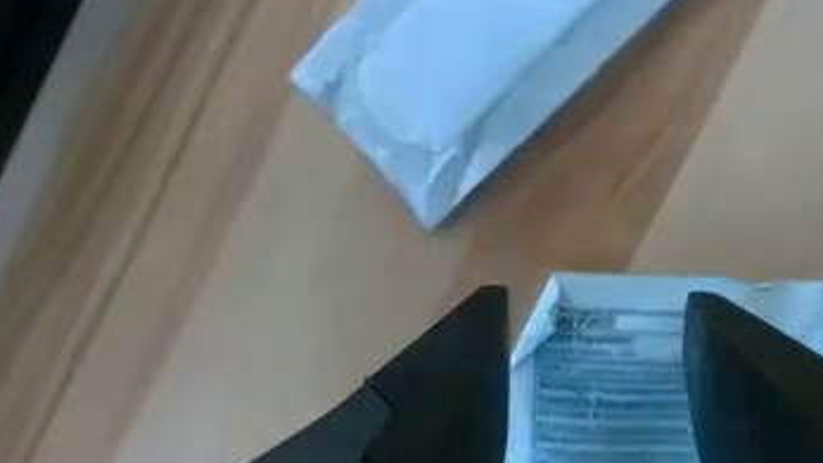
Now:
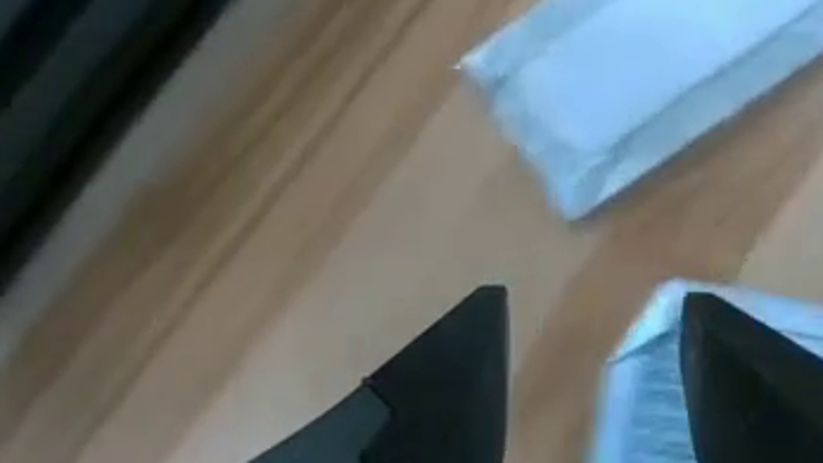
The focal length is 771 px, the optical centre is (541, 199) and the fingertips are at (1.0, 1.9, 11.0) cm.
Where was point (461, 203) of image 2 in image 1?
[318, 224]
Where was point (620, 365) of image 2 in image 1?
[515, 374]
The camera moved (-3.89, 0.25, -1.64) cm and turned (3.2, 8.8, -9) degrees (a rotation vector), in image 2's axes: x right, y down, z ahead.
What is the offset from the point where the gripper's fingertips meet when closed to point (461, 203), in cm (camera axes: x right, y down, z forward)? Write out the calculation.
In image 1: (318, 224)
Lens distortion: small
Corrected for the turn = (318, 224) rotated by (-3.2, -8.8, 9) degrees = (178, 223)
Parallax in x = 178 − 461 = -283 px
Pixels from centre = 178 − 541 = -363 px
Depth = (focal length × move right − pixels from centre × move ahead) / parallax = (771 × (-3.89) − (-363) × (-1.64)) / (-283) = (-2999.19 − 595.32) / (-283) = -3594.51 / (-283) = 12.7 cm
Right of the camera = (x − centre x) × depth / focal length = (461 − 541) × 12.7 / 771 = -1.3 cm
Down from the camera = (y − centre y) × depth / focal length = (203 − 199) × 12.7 / 771 = 0.1 cm
From the fingertips = (right, down, depth) − fingertips = (-1.3, 0.1, 12.7) − (1.0, 1.9, 11.0) = (-2.3, -1.8, 1.7) cm
If I closed now, would that point be between the fingertips? no
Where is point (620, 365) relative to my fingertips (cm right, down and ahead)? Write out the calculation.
In image 1: (515, 374)
Lens distortion: small
Corrected for the turn = (515, 374) rotated by (-3.2, -8.8, 9) degrees = (362, 408)
Parallax in x = 362 − 620 = -258 px
Pixels from centre = 362 − 541 = -179 px
Depth = (focal length × move right − pixels from centre × move ahead) / parallax = (771 × (-3.89) − (-179) × (-1.64)) / (-258) = (-2999.19 − 293.56) / (-258) = -3292.75 / (-258) = 12.8 cm
Right of the camera = (x − centre x) × depth / focal length = (620 − 541) × 12.8 / 771 = 1.3 cm
Down from the camera = (y − centre y) × depth / focal length = (365 − 199) × 12.8 / 771 = 2.8 cm
From the fingertips = (right, down, depth) − fingertips = (1.3, 2.8, 12.8) − (1.0, 1.9, 11.0) = (0.3, 0.9, 1.8) cm
If I closed now, would that point be between the fingertips? maybe
